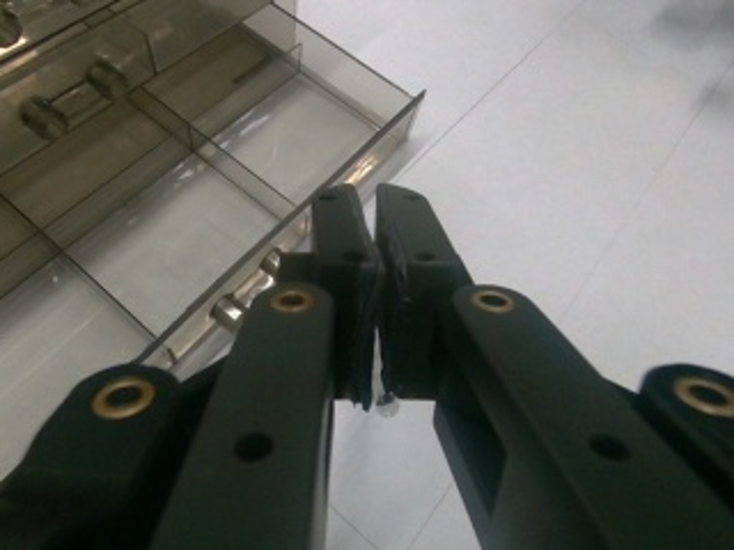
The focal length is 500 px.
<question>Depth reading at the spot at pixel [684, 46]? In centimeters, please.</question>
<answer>31.1 cm</answer>
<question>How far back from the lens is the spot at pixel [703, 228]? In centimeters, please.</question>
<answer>24.5 cm</answer>
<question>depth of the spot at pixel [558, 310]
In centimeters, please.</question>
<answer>21.0 cm</answer>
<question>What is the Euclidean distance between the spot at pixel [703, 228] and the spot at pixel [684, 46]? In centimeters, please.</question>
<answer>13.7 cm</answer>
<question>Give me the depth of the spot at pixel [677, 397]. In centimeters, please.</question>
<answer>6.4 cm</answer>
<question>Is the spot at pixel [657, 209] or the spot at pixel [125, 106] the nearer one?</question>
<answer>the spot at pixel [125, 106]</answer>
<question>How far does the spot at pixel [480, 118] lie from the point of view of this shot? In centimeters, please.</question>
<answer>25.6 cm</answer>
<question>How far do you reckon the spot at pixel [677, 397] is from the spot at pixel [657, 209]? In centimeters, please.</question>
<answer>21.2 cm</answer>
